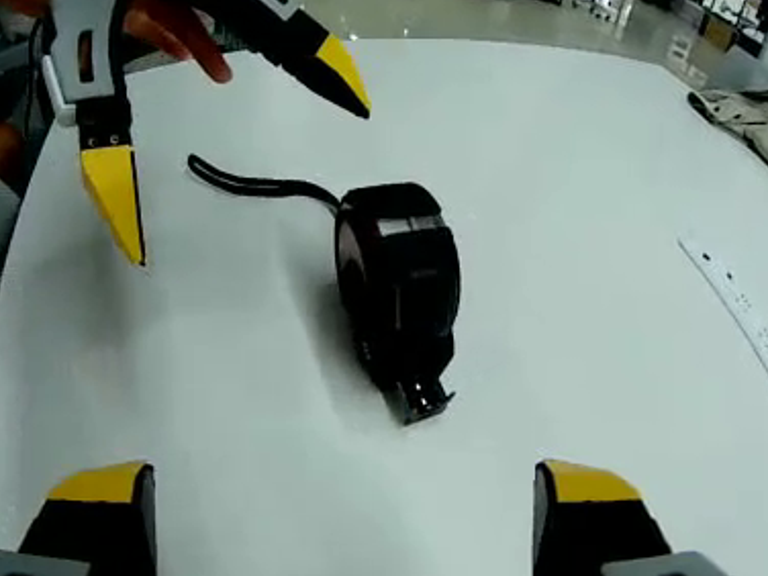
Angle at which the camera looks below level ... 52°
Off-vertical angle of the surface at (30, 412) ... 90°
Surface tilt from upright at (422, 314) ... 24°
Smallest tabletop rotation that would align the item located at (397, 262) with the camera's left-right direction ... 49°
